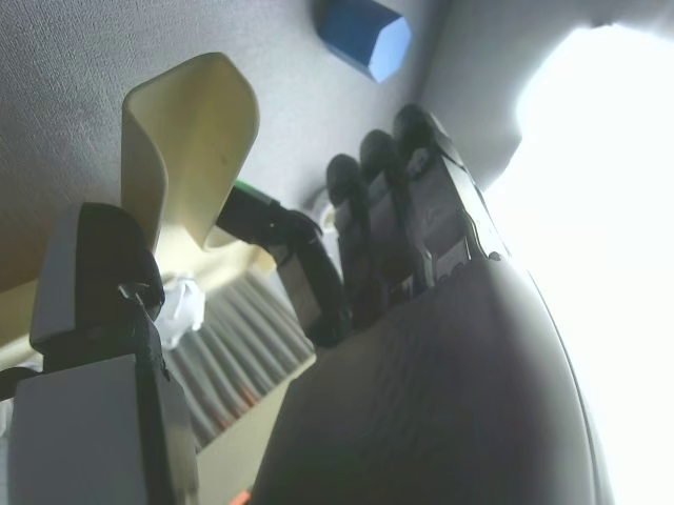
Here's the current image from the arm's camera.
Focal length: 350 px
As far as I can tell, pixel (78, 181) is 12.8 cm from the camera.
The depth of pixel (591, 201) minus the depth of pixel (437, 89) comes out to -4.0 cm.
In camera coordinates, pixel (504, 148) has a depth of 27.7 cm.
